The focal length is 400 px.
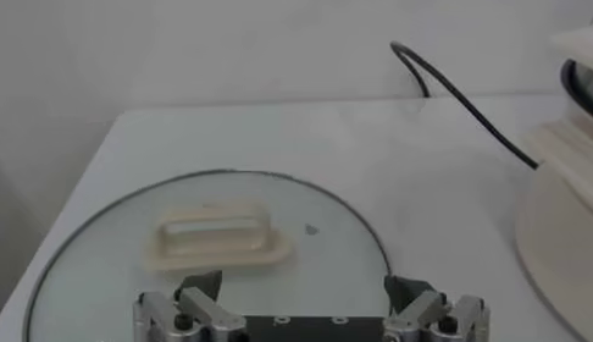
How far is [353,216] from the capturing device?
36.5cm

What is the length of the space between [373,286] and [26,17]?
19.82 inches

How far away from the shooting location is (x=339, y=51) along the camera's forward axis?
550 millimetres

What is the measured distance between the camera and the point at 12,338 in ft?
0.871

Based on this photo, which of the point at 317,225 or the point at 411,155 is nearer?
the point at 317,225

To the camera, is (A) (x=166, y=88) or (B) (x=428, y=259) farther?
(A) (x=166, y=88)

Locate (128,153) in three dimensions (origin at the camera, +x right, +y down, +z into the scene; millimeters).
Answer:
(-194, -20, 457)

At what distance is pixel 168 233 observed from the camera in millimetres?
285

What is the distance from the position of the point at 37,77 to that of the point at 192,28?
216 millimetres

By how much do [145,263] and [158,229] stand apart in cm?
2.6

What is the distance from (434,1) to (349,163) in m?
0.254

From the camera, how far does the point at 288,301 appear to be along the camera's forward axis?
0.949 feet

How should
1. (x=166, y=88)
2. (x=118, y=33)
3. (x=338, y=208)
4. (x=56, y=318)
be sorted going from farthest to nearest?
(x=166, y=88)
(x=118, y=33)
(x=338, y=208)
(x=56, y=318)

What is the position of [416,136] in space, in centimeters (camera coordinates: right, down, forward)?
(14.7, -4.2, 50.0)

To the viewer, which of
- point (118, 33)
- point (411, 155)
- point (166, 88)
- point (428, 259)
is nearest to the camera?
point (428, 259)

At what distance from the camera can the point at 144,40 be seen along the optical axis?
0.509 metres

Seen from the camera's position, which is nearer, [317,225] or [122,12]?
[317,225]

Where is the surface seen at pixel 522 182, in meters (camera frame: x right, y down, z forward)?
(0.235, 0.012, 0.423)

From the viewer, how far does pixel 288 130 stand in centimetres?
50.4

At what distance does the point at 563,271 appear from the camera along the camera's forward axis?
0.907 ft

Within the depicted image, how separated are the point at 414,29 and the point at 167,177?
373mm

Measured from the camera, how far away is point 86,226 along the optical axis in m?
0.350

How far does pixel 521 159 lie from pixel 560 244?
0.188 m
